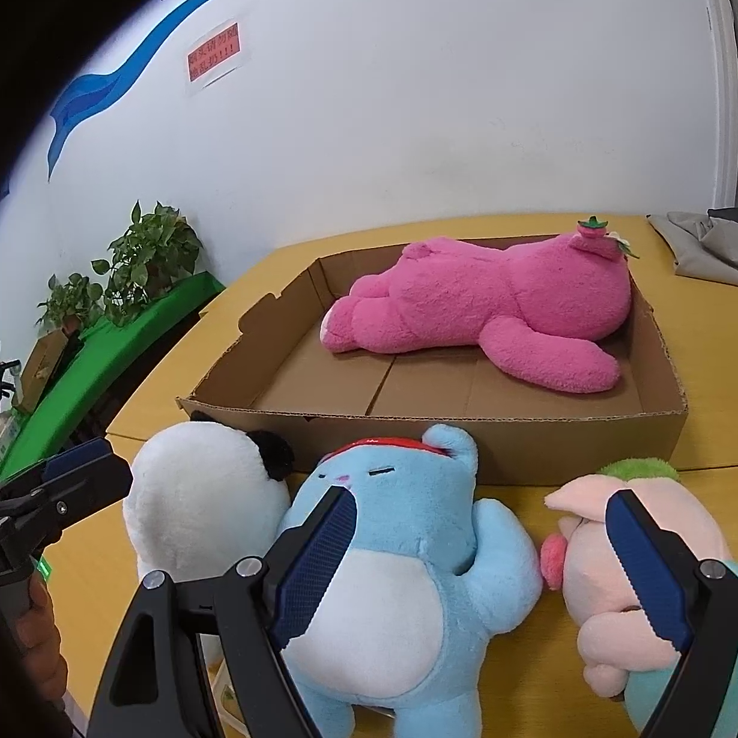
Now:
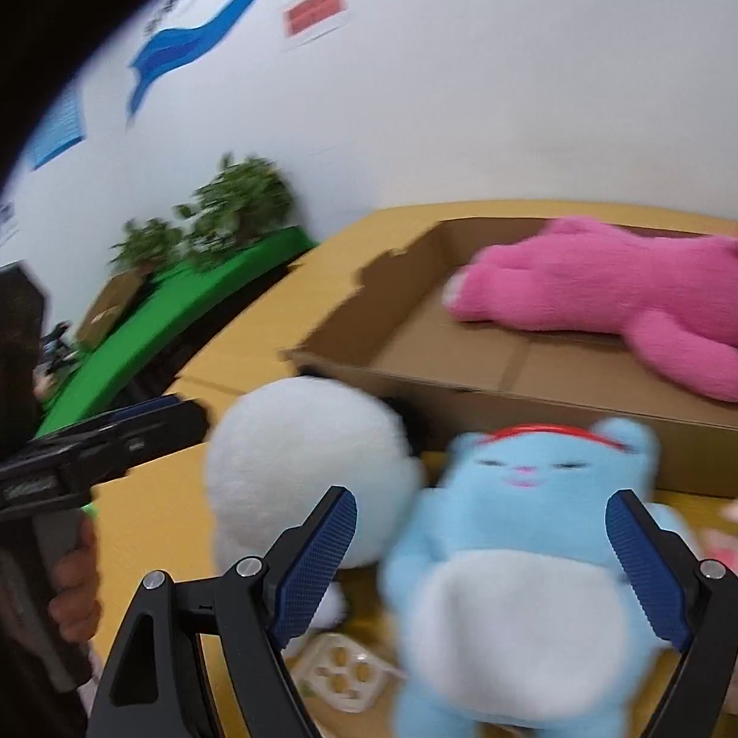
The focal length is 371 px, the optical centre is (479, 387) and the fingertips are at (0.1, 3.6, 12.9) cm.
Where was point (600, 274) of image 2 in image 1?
[447, 291]
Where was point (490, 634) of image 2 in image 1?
[328, 622]
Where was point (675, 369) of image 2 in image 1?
[526, 370]
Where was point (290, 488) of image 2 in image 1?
[183, 520]
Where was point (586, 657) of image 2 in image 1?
[410, 639]
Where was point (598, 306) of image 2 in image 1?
[448, 322]
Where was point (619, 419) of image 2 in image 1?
[440, 425]
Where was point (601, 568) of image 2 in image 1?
[417, 559]
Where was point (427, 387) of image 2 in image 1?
[288, 417]
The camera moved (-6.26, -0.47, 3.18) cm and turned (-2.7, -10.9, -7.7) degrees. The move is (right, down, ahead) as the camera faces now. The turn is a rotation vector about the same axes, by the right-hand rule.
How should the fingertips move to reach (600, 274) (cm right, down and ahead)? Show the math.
Match in image 1: (447, 291)
Lens distortion: too large to triangulate
Depth by eye ≈ 31.8 cm
Right of the camera ≈ 11.2 cm
Down from the camera ≈ -10.5 cm
From the fingertips = (right, down, depth) − fingertips = (11.2, -10.5, 31.8) − (0.1, 3.6, 12.9) = (11.1, -14.1, 18.9) cm
Between the fingers? no
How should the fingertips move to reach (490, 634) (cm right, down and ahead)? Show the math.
Match in image 1: (328, 622)
Lens distortion: too large to triangulate
Depth by eye ≈ 12.2 cm
Right of the camera ≈ 0.4 cm
Down from the camera ≈ 9.7 cm
From the fingertips = (right, down, depth) − fingertips = (0.4, 9.7, 12.2) − (0.1, 3.6, 12.9) = (0.3, 6.1, -0.7) cm
Between the fingers? no
